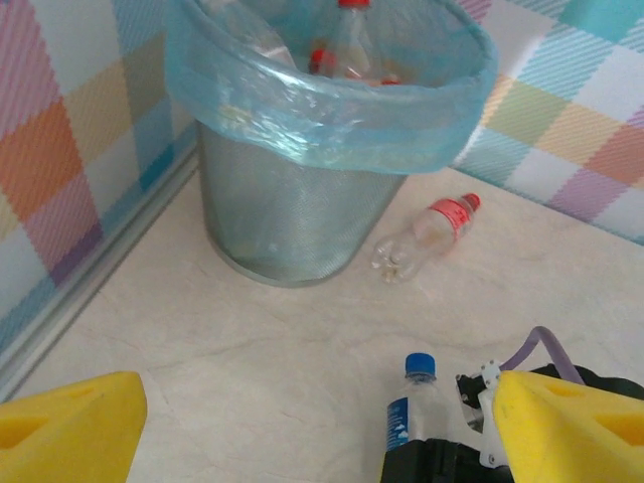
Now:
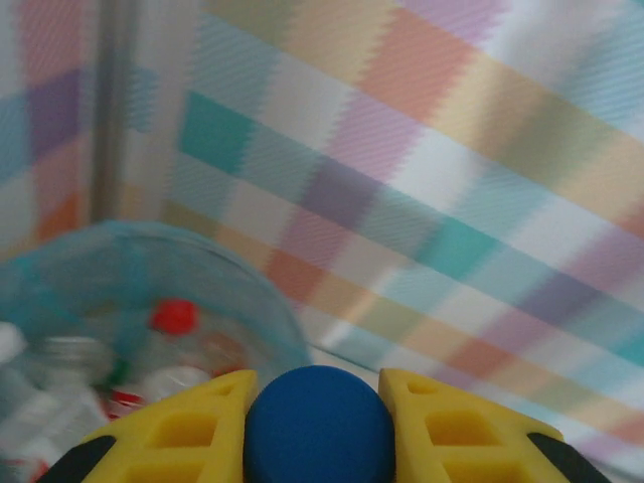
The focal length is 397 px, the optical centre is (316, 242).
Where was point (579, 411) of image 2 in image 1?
out of view
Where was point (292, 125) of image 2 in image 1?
out of view
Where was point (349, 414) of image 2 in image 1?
moved
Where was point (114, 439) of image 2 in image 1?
on the gripper
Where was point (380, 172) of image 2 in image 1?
out of view
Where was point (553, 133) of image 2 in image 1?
out of view
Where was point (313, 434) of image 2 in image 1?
moved
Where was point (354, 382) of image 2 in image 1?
on the gripper
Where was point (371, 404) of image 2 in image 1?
on the gripper
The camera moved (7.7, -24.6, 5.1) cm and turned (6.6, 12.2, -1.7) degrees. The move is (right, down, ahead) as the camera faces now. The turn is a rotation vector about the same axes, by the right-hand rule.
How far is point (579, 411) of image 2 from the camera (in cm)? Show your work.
Same point in image 1: out of view, so can't triangulate
Estimated depth ≈ 71.1 cm
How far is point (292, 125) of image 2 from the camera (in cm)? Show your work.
Same point in image 1: out of view, so can't triangulate
Estimated depth ≈ 46.2 cm
